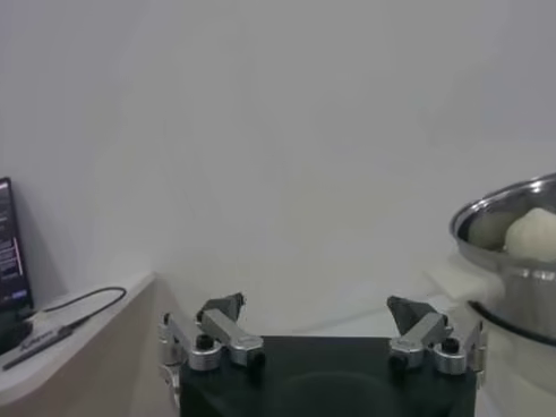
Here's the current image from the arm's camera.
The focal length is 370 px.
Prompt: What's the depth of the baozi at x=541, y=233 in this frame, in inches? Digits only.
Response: 16.1

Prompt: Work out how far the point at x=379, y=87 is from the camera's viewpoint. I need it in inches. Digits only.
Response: 25.7

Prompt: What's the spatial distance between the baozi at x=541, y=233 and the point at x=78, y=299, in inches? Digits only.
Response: 27.6

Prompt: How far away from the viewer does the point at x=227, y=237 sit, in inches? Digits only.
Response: 28.4

